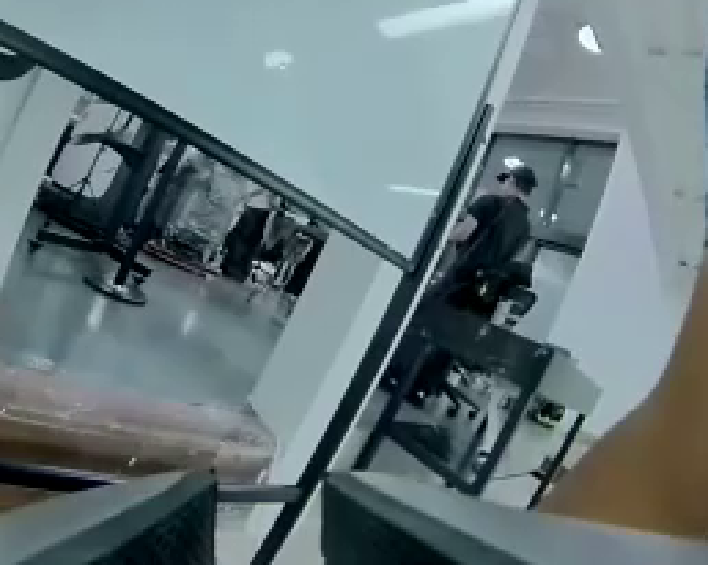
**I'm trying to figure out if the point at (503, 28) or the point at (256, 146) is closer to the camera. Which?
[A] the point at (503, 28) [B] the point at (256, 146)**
B

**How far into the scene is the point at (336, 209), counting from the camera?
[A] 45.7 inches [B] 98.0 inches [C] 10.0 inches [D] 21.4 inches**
D

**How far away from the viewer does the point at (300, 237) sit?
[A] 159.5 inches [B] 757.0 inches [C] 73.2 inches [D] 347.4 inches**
A

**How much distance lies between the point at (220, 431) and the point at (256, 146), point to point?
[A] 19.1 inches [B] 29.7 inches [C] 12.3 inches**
B

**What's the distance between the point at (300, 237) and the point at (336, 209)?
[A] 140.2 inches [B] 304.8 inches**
A

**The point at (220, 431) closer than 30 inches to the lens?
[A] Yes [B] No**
B

